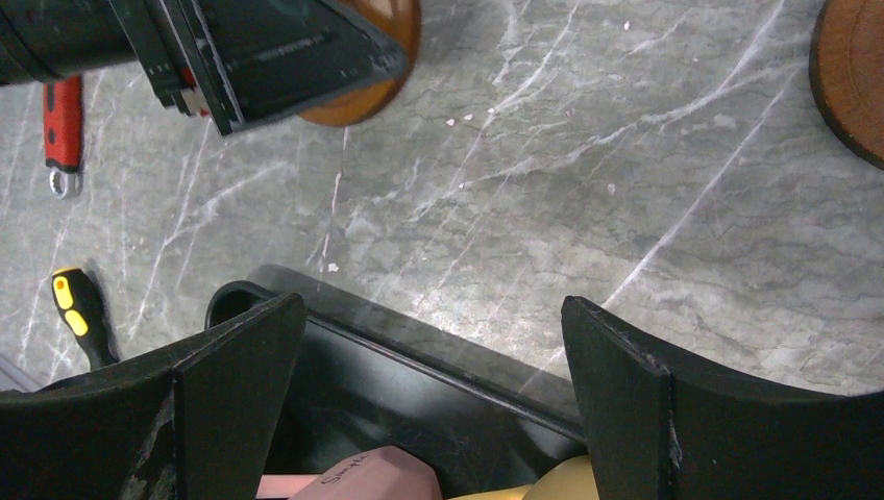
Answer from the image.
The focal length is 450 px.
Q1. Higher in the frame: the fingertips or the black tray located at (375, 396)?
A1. The fingertips are higher in the frame.

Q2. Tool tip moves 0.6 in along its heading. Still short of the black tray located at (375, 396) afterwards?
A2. Yes.

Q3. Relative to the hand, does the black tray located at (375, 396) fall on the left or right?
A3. Left for the black tray located at (375, 396).

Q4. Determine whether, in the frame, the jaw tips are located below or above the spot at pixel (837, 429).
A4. In the frame, the jaw tips are above the spot at pixel (837, 429).

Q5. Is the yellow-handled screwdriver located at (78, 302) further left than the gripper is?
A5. Yes.

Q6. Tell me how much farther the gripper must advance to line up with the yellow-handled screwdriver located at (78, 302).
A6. It's 0.135 m.

